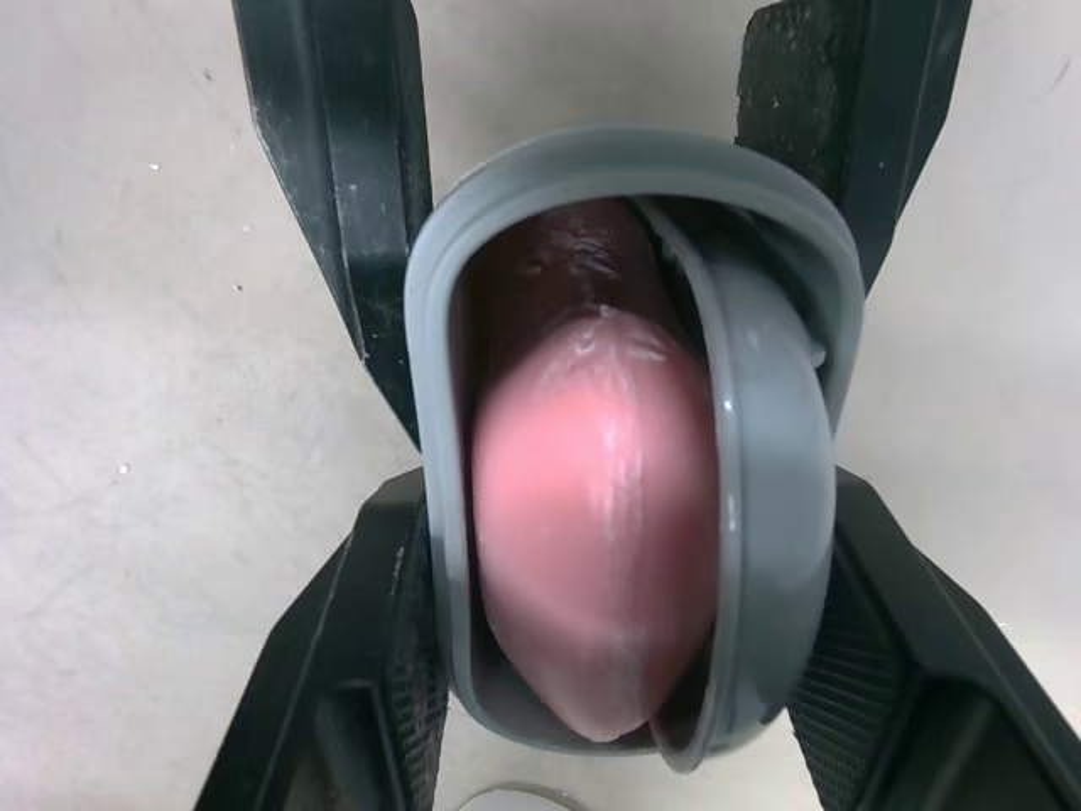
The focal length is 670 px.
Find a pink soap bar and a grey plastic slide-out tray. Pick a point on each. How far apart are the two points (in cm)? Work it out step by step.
Pink soap bar: at (595, 451), depth ≈ 5.7 cm
Grey plastic slide-out tray: at (764, 249), depth ≈ 6.7 cm
Difference in the image plane ≈ 2.7 cm
Depth difference = 6.7 - 5.7 = 1.0 cm
Straight-line distance = sqrt(difference in the image plane^2 + depth difference^2) = sqrt(2.7^2 + 1.0^2) = 2.9 cm
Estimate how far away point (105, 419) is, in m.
0.13
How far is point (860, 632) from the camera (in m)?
0.06
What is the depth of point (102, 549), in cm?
13.2
